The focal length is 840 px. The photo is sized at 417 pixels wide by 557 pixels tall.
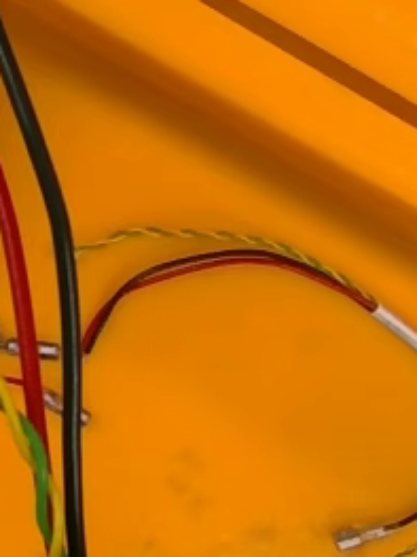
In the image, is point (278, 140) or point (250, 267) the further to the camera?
point (250, 267)

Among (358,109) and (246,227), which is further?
(246,227)

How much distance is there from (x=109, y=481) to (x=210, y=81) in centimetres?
14.7

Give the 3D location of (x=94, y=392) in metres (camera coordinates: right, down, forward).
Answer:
(-0.037, 0.037, 0.271)

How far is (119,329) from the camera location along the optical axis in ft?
0.88

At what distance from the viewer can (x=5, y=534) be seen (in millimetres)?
280

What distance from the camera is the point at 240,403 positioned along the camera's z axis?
0.908 feet

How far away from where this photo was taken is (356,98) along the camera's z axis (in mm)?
194

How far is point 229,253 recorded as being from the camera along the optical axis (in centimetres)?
26.4

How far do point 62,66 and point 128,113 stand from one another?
0.078 feet

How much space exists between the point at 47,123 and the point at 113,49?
4.5 centimetres

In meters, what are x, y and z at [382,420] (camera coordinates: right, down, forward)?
(0.056, 0.046, 0.283)

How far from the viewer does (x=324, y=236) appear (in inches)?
10.49

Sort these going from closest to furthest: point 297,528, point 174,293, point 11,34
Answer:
point 11,34, point 174,293, point 297,528

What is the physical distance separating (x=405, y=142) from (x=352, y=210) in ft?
0.23

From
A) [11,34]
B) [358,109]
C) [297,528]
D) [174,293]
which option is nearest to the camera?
[358,109]

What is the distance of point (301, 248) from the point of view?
0.875 feet

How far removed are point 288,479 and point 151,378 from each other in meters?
0.06

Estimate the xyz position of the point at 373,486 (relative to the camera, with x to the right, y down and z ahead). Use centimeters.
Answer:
(5.4, 6.9, 28.8)

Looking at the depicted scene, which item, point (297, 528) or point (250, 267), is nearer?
point (250, 267)

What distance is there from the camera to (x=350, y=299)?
0.892ft

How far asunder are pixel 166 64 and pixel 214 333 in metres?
0.10

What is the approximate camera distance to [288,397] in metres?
0.28
